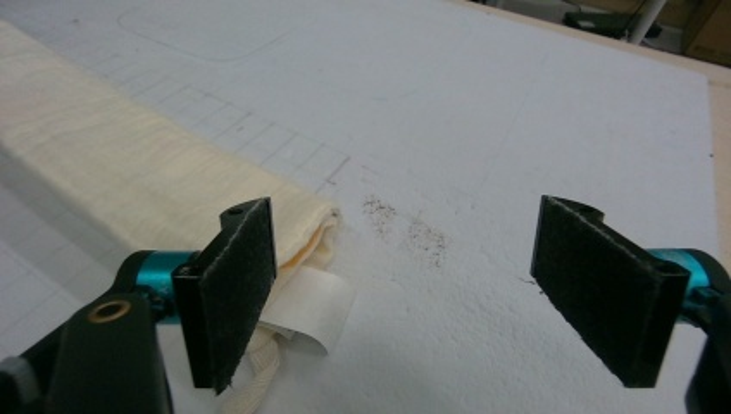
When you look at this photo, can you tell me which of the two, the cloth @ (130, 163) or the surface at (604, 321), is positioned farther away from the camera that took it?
the cloth @ (130, 163)

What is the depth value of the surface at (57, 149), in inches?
~7.1 in

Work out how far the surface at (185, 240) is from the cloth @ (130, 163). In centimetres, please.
~6.3 cm

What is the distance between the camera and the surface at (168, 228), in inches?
~6.0 in

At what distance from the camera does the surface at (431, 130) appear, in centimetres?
~24.5 cm

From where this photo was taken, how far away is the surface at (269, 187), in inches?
~6.9 in

